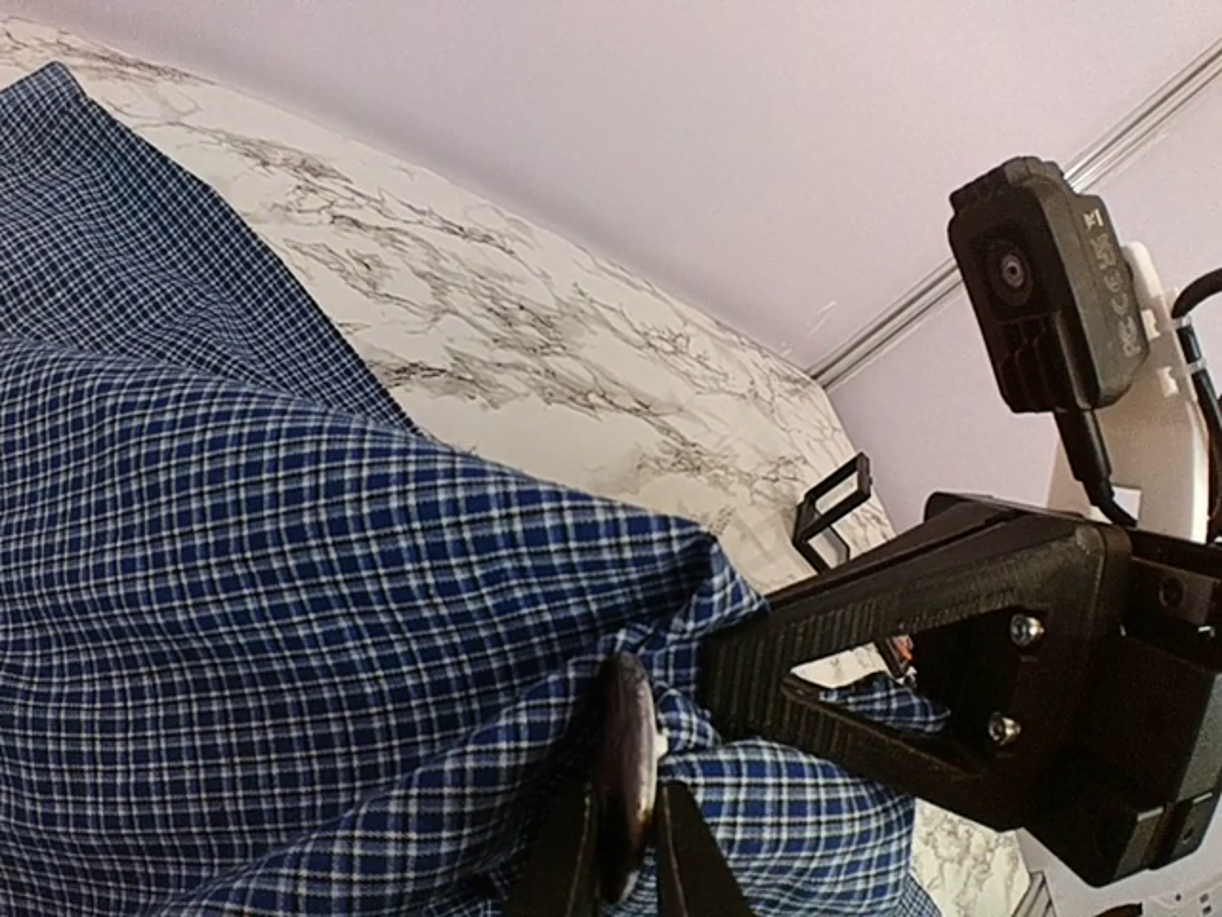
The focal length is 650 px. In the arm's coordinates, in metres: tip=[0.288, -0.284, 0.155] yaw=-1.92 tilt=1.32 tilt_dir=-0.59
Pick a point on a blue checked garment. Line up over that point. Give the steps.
Blue checked garment: pixel (308, 635)
Going straight down, the gripper lands at: (332, 871)
Offset right in the picture ≈ -0.045 m
Offset up in the picture ≈ 0.035 m
Picture right, in the arm's axes = (cos(yaw), sin(yaw)) = (cos(-1.92), sin(-1.92)) = (-0.342, -0.940)
Picture up, in the arm's axes = (-sin(yaw), cos(yaw)) = (0.940, -0.342)
Move = offset right × picture right + offset up × picture up = -0.045 × (-0.342, -0.940) + 0.035 × (0.940, -0.342) = (0.048, 0.030) m
Goal = tip + move = (0.288, -0.284) + (0.048, 0.030) = (0.336, -0.254) m
Length of the move = √(0.048² + 0.030²) = 0.057 m
Lined up to begin with (within 0.02 m)? 0.057 ≥ 0.02, so no
